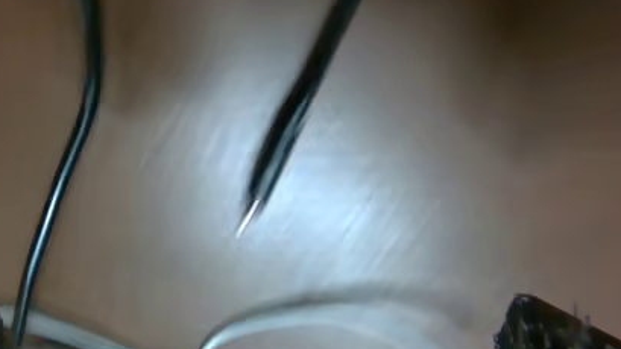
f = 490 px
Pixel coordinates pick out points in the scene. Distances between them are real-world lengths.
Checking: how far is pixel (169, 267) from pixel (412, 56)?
That's roughly 95 millimetres.

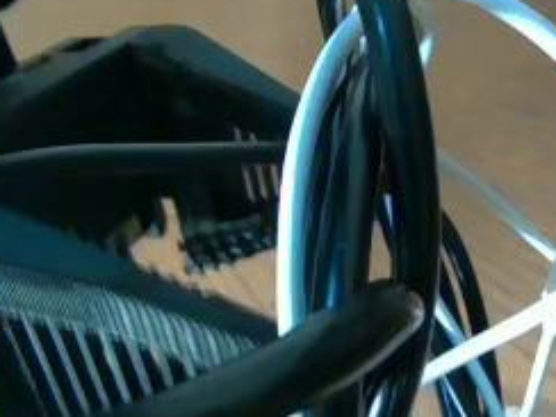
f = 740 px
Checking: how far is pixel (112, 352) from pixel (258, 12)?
That's roughly 584 millimetres.

